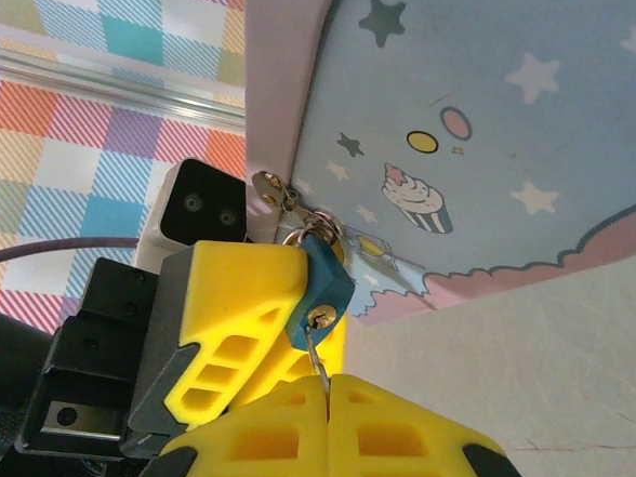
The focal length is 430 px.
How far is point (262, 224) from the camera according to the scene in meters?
0.175

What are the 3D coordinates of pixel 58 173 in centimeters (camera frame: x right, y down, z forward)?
(-44.3, -11.1, 72.4)

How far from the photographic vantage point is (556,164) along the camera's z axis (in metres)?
0.060

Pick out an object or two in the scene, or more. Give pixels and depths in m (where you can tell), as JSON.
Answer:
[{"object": "tin", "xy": [499, 108], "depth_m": 0.060}, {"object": "key", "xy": [321, 368]}, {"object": "keyhole", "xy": [322, 319], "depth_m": 0.118}]

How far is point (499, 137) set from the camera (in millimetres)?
64

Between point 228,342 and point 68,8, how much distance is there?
2.318 feet

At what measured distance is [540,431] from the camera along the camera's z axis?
7.13 inches

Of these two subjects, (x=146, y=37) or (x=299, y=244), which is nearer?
(x=299, y=244)

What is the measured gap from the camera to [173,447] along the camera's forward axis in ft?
0.213

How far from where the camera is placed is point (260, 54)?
0.284ft

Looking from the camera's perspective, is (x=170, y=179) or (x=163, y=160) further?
(x=163, y=160)

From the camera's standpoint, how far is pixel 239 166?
832 mm

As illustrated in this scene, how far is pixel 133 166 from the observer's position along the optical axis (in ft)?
2.516

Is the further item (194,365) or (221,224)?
(221,224)

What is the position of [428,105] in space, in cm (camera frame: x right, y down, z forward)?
(1.8, -2.1, 6.8)

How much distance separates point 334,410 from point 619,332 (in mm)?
136

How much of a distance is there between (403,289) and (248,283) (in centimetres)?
4.6

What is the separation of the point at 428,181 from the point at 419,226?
17 mm
